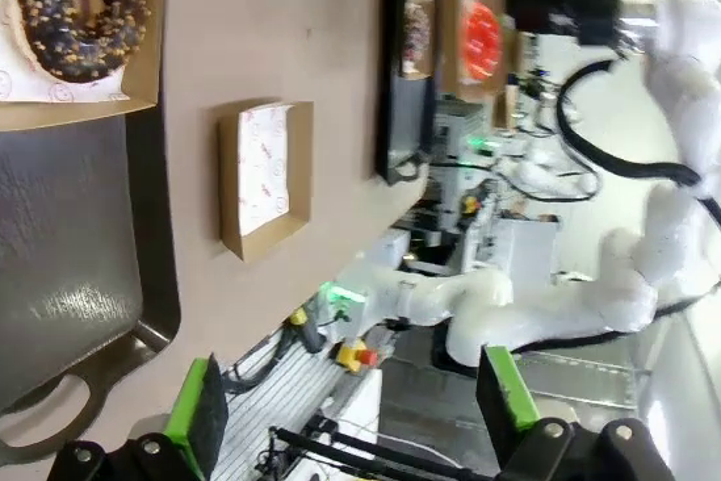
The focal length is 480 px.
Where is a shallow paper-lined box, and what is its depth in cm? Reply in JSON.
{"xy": [294, 216], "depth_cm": 55.2}
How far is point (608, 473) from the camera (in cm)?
8.3
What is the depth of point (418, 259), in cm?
312.2
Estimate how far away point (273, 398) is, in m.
0.904
